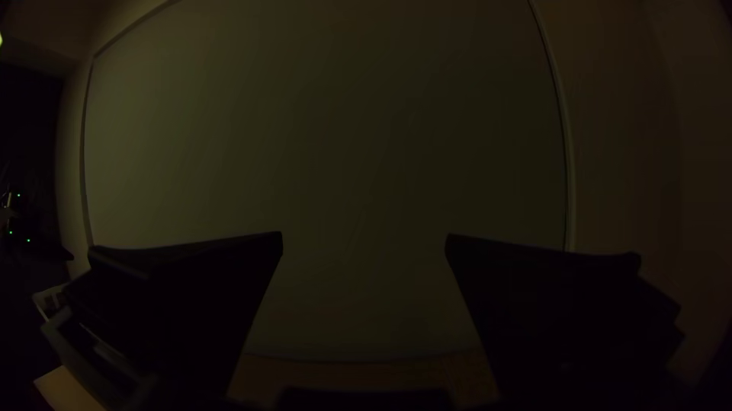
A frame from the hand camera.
<question>Give me the depth of the point at (498,187).
1. 122 centimeters 2. 262 centimeters 3. 57 centimeters 4. 26 centimeters</question>
<answer>3</answer>
<question>the camera and the point at (380,301) less than 30 centimeters apart?
1. Yes 2. No</question>
<answer>2</answer>
<question>What's the straight distance from the point at (474,50) over to the point at (420,73)?
1. 10 centimeters 2. 17 centimeters</question>
<answer>2</answer>
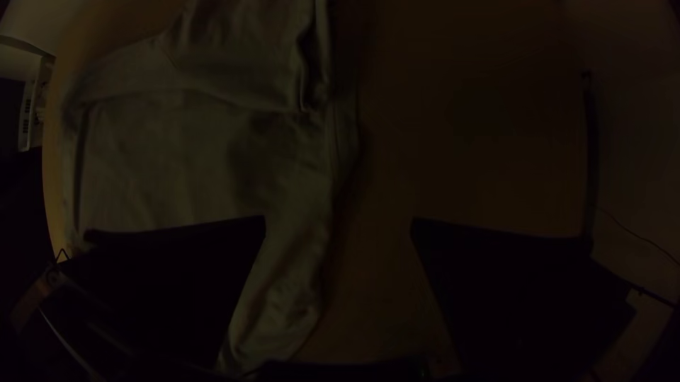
<question>Give me the depth of the point at (370,40).
1. 21 centimeters 2. 39 centimeters</question>
<answer>1</answer>
<question>the camera and the point at (331,215) less than 10 centimeters apart?
1. No 2. Yes</question>
<answer>1</answer>
<question>What's the straight distance from the point at (467,189) over to the point at (370,40)?
1. 17 centimeters 2. 5 centimeters 3. 33 centimeters 4. 9 centimeters</question>
<answer>1</answer>
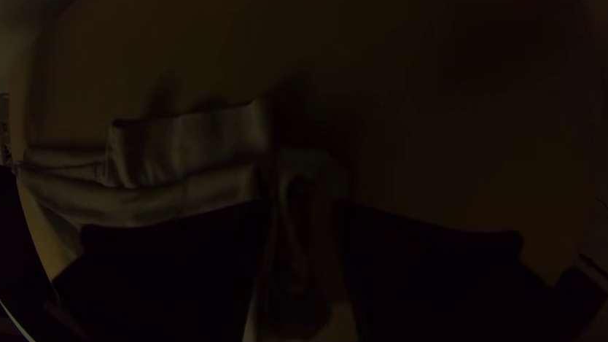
<question>Give me the depth of the point at (275,74).
1. 4 centimeters 2. 33 centimeters 3. 8 centimeters 4. 17 centimeters</question>
<answer>4</answer>
<question>the camera and the point at (349,122) less than 30 centimeters apart?
1. Yes 2. No</question>
<answer>1</answer>
<question>What's the straight distance from the point at (297,111) over to the point at (275,74)?
1. 2 centimeters 2. 3 centimeters</question>
<answer>2</answer>
